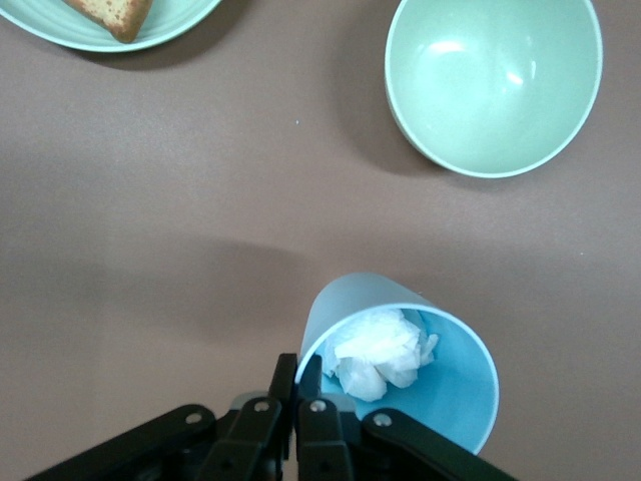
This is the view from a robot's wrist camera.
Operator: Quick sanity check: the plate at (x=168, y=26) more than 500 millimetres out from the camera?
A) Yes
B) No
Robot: B
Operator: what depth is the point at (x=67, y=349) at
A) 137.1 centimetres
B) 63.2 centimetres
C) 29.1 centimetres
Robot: C
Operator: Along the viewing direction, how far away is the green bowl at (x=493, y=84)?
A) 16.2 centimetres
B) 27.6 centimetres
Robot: B
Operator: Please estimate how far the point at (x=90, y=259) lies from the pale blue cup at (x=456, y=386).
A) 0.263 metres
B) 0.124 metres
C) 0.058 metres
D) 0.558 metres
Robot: A
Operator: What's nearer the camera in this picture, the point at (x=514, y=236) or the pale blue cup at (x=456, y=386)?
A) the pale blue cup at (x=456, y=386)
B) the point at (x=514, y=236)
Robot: A
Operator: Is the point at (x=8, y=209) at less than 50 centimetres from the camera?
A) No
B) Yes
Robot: B
